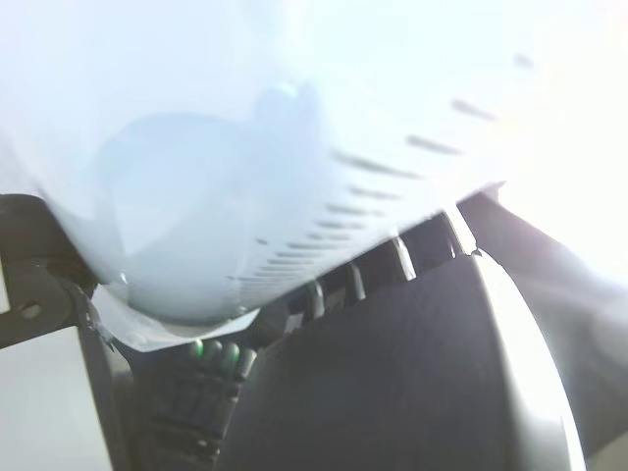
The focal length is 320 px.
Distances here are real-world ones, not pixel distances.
- What distance is there between the point at (546, 194) and the point at (551, 202)? Reply in plain English.
- Best guess: 0.6 in.
- Tell me how far into the scene the point at (546, 194) sits, measured from the camera. Reply in plain English.
- About 18.7 in.
- How far does the point at (547, 197) lie from the point of view of this shot? Reply in plain English.
- About 18.7 in.
- Give me the depth of the point at (547, 205). Reply in plain English.
- The point at (547, 205) sits about 18.8 in away.
- Please report the distance between the lens and the point at (551, 202). Reply in plain English.
- About 18.7 in from the camera.
- How far does the point at (547, 197) sit from the point at (547, 205)? Reply in plain English.
- Somewhere around 0.5 in.
